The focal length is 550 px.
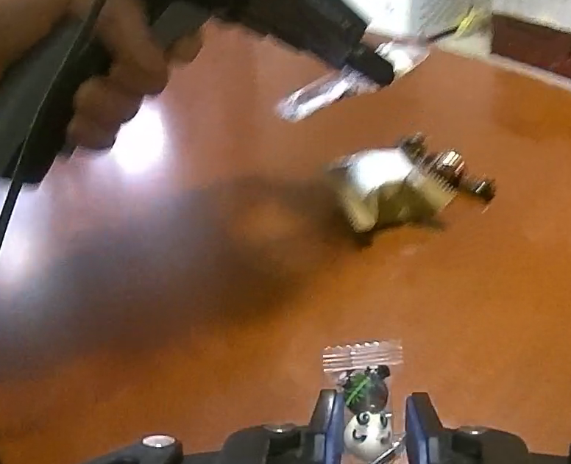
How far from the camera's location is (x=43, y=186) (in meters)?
0.38

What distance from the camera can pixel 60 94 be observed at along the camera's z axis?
0.22 metres

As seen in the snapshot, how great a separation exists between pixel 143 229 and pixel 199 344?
0.10 meters

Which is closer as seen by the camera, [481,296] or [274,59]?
[481,296]

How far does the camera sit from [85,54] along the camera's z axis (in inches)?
8.49

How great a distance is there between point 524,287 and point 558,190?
10.7 cm

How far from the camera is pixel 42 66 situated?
207 mm

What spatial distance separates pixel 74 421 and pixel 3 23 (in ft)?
0.55

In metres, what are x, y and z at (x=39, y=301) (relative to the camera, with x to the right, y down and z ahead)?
(-0.133, 0.034, 0.273)

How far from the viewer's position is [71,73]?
0.22 meters

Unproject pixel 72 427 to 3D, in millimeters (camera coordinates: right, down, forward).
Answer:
(-91, 78, 207)

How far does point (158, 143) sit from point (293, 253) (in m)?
0.18

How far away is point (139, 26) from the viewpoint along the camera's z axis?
21.8cm

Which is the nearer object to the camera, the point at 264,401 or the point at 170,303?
the point at 264,401

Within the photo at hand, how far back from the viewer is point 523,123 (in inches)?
16.05

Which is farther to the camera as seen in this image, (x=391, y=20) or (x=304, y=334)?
(x=391, y=20)

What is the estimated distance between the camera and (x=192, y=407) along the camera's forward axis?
0.697 feet
